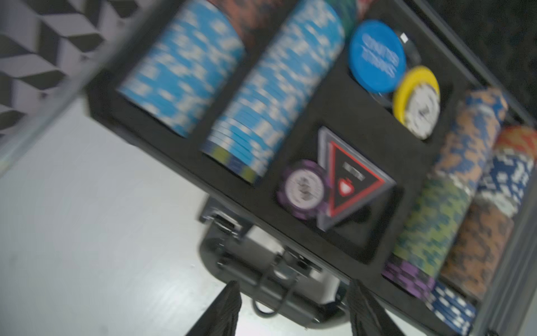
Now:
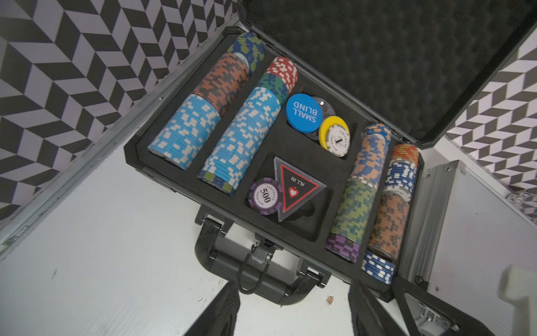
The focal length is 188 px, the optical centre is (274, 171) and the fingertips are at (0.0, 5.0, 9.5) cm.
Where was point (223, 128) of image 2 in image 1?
[244, 70]
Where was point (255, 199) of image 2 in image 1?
[288, 192]
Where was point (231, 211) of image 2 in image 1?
[252, 210]
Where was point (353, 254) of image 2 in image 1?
[425, 293]
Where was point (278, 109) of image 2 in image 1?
[340, 46]
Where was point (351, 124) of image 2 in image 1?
[445, 85]
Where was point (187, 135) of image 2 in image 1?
[186, 77]
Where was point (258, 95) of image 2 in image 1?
[311, 15]
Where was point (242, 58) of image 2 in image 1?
out of view
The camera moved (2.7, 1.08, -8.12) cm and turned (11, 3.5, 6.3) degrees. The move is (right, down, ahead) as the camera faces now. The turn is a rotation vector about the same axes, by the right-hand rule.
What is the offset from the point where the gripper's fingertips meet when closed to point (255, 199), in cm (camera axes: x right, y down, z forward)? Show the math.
In image 1: (288, 192)
Lens distortion: small
Without the rotation = (288, 192) rotated by (-11, -3.5, -6.3) degrees = (281, 229)
Shift in y = 229 − 199 = 30 px
Pixels from centre = 229 − 171 = 58 px
Depth = (focal length × move down − pixels from centre × move ahead) / shift = (188 × 1.08 − 58 × (-8.12)) / 30 = (203.04 − (-470.96)) / 30 = 674 / 30 = 22.5 cm
Right of the camera ≈ -2.2 cm
Down from the camera ≈ 3.1 cm
Offset = (right, down, depth) − fingertips = (-2.2, 3.1, 22.5) − (0.0, 5.0, 9.5) = (-2.2, -1.9, 13.0) cm
Between the fingers? no
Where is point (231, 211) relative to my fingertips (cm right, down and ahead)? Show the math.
In image 1: (252, 210)
Lens distortion: small
Without the rotation = (252, 210) rotated by (-11, -3.5, -6.3) degrees = (245, 253)
Shift in y = 253 − 211 = 42 px
Pixels from centre = 253 − 171 = 82 px
Depth = (focal length × move down − pixels from centre × move ahead) / shift = (188 × 1.08 − 82 × (-8.12)) / 42 = (203.04 − (-665.84)) / 42 = 868.88 / 42 = 20.7 cm
Right of the camera ≈ -4.7 cm
Down from the camera ≈ 4.2 cm
Offset = (right, down, depth) − fingertips = (-4.7, 4.2, 20.7) − (0.0, 5.0, 9.5) = (-4.7, -0.8, 11.2) cm
Between the fingers? no
